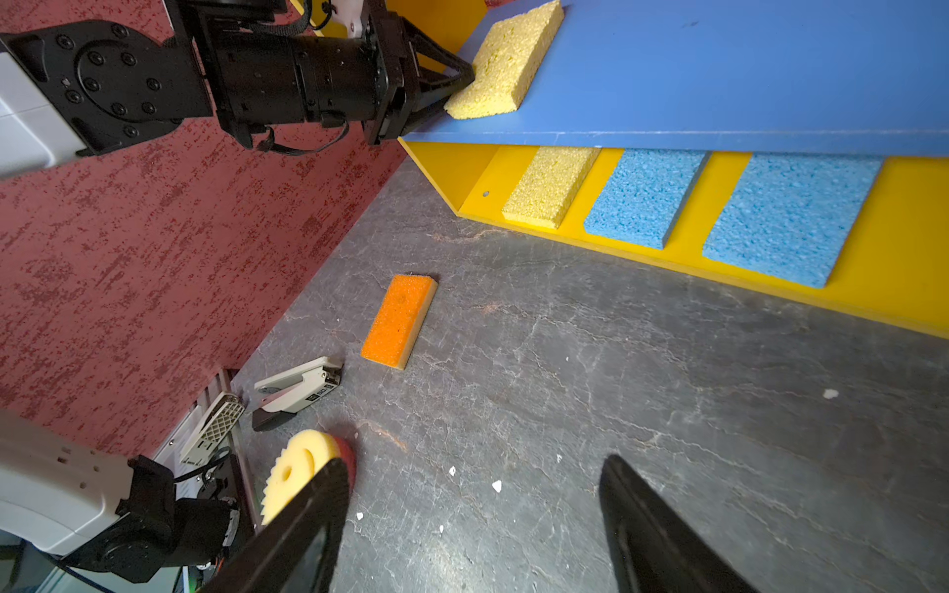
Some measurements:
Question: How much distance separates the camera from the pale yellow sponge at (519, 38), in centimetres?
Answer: The camera is 31.2 cm from the pale yellow sponge at (519, 38).

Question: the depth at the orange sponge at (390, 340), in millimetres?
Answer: Roughly 412 mm.

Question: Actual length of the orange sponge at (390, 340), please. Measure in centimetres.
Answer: About 11.4 cm.

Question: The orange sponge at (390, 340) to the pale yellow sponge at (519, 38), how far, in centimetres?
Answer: Somewhere around 32.9 cm.

